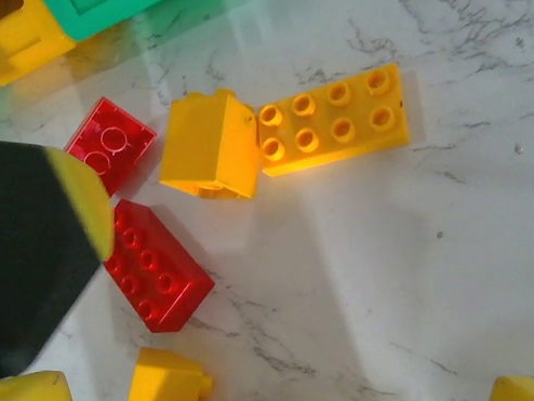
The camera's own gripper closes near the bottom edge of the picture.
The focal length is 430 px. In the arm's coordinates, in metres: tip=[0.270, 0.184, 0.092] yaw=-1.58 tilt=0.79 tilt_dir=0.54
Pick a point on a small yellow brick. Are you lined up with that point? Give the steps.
Small yellow brick: at (164, 397)
Spot straight below the gripper: (378, 368)
Error right in the picture ≈ -0.086 m
Error up in the picture ≈ -0.014 m
Picture right, in the arm's axes = (cos(yaw), sin(yaw)) = (cos(-1.58), sin(-1.58)) = (-0.009, -1.000)
Picture up, in the arm's axes = (-sin(yaw), cos(yaw)) = (1.000, -0.009)
Move = error right * picture right + error up * picture up = -0.086 * (-0.009, -1.000) + (-0.014) * (1.000, -0.009) = (-0.013, 0.086) m
Target = tip + move = (0.270, 0.184) + (-0.013, 0.086) = (0.257, 0.270) m
Length of the move = sqrt((-0.013)^2 + 0.086^2) = 0.087 m
Lined up (within 0.02 m)? 0.087 >= 0.02, so no
